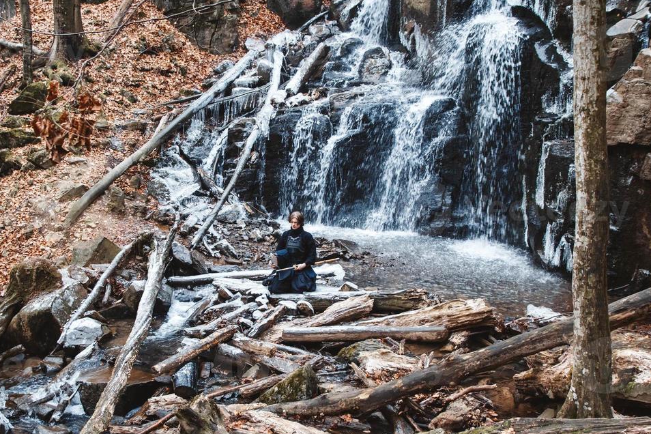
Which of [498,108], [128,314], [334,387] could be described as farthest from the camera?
[498,108]

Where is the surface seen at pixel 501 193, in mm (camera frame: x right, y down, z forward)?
(4218, -557, 13484)

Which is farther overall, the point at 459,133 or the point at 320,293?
the point at 459,133

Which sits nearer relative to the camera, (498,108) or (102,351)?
(102,351)

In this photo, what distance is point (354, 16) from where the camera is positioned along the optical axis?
2028 centimetres

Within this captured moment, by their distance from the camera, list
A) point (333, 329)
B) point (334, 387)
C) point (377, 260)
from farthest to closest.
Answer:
point (377, 260) > point (333, 329) > point (334, 387)

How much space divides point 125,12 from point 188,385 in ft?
50.9

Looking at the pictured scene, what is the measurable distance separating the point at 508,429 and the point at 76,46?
51.7 ft

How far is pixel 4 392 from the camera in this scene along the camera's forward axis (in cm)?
714

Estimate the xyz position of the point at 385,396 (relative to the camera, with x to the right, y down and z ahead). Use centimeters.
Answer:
(61, 184, 559)

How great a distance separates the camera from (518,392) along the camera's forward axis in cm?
595

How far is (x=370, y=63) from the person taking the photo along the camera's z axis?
1822cm

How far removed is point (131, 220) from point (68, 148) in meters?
2.79

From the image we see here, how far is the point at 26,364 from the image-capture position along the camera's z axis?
7900mm

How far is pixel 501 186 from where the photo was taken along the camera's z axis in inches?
533

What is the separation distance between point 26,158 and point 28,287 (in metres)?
4.92

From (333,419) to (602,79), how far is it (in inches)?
159

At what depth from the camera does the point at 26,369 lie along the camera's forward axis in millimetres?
7726

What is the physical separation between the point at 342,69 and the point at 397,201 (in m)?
5.85

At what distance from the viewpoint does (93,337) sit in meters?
8.09

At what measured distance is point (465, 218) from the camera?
1389cm

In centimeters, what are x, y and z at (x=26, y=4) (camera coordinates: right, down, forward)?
(-811, -576, 1437)

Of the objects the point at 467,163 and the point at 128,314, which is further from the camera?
the point at 467,163
